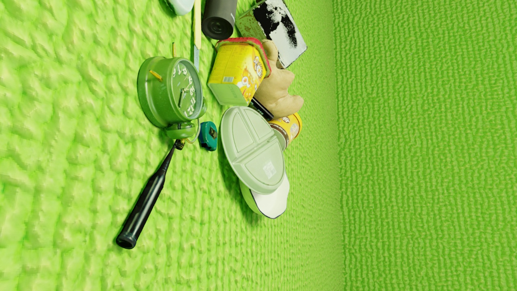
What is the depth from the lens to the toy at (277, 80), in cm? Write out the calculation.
Edge pixels: (262, 40), (303, 104)
Physical span across the line of sight ≈ 19.4 cm
Apparent span = √((303 − 262)² + (104 − 40)²) = 76 px
Focal length ≈ 370 px
Distance from the camera = focal length × physical span ÷ apparent span = 370 × 19.4 ÷ 76 = 94.4 cm
